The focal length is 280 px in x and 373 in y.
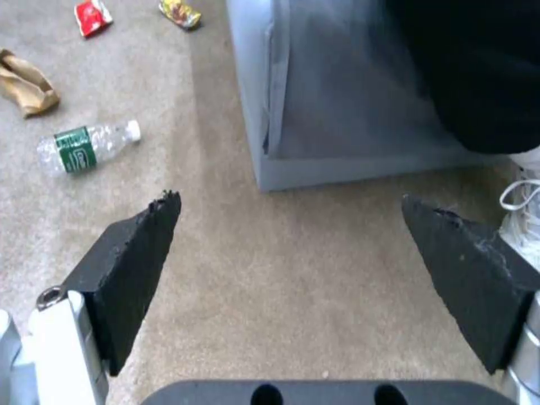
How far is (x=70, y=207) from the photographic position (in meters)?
0.52

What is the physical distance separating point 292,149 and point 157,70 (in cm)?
58.9

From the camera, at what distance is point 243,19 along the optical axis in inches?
14.55

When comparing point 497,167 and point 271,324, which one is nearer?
point 271,324

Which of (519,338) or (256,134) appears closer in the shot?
(519,338)

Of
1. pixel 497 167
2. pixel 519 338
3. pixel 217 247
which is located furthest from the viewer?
pixel 497 167

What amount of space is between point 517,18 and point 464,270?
0.30 meters

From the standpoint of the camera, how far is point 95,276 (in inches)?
2.86

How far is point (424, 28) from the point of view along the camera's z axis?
29.2cm

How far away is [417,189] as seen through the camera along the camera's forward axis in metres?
0.58

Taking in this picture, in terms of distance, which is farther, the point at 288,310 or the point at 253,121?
the point at 253,121

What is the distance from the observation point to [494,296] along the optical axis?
0.08 meters

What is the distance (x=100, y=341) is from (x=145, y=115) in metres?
0.68

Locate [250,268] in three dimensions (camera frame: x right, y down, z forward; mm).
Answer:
(-35, 86, 475)

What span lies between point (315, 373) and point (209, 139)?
17.26 inches

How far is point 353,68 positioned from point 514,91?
0.579 feet

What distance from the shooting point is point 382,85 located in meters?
0.37

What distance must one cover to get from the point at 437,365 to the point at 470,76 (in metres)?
0.31

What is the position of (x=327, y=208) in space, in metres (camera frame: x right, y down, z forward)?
(0.115, 0.009, 0.550)

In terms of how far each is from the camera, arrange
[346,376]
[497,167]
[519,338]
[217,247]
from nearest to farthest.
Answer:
[519,338]
[346,376]
[217,247]
[497,167]

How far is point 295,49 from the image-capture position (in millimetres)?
315

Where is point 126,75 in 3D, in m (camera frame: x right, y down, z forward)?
(-0.399, -0.267, 0.758)

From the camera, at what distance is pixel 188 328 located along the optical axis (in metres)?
0.42
